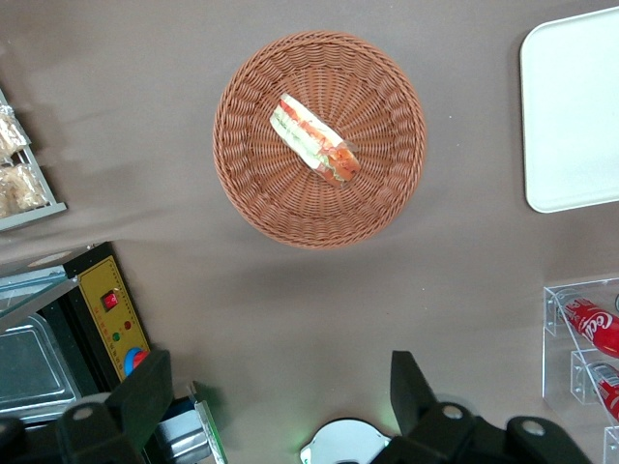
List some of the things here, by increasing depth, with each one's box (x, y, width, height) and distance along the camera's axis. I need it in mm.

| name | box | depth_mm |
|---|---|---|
| wrapped sandwich | [270, 94, 90, 93] | 449 |
| white tray | [520, 7, 99, 206] | 518 |
| red soda bottle | [555, 289, 64, 69] | 526 |
| round wicker basket | [214, 31, 212, 217] | 530 |
| plastic-wrapped bread | [0, 181, 12, 37] | 573 |
| gray metal rack | [0, 90, 67, 141] | 576 |
| plastic-wrapped bread | [0, 164, 48, 48] | 578 |
| clear acrylic rack | [543, 278, 76, 186] | 668 |

